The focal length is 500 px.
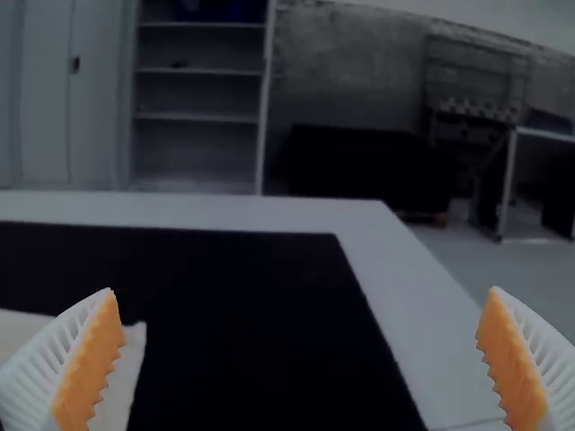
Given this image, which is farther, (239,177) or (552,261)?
(239,177)

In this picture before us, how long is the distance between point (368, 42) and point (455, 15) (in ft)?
2.842

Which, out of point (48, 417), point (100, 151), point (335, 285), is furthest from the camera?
point (100, 151)

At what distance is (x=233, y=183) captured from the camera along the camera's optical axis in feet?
12.584

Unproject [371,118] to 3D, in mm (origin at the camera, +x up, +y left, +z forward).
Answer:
(902, -658, 4125)

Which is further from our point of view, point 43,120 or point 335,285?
point 43,120

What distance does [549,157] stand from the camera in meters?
3.290

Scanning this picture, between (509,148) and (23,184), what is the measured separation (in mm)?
3698

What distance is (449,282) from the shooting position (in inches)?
31.09

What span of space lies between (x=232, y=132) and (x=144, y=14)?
48.77 inches

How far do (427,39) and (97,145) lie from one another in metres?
2.851

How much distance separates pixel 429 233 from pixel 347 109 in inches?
54.71

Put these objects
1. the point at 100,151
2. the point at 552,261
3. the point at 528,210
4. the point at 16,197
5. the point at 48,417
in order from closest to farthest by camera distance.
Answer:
the point at 48,417 < the point at 16,197 < the point at 552,261 < the point at 100,151 < the point at 528,210

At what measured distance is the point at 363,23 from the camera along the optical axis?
12.592 ft

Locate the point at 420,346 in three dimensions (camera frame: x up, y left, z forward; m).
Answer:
(-0.154, -0.159, 0.596)

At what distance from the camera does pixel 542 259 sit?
297.7 centimetres

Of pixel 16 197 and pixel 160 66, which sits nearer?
pixel 16 197

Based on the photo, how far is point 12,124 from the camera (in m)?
3.249

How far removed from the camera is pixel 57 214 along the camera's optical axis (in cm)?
93.1

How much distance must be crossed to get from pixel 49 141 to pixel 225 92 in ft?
4.770

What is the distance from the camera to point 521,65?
3972 millimetres

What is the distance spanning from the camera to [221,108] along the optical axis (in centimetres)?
375.5

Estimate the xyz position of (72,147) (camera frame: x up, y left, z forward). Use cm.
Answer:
(58.9, 169.3, 340.6)
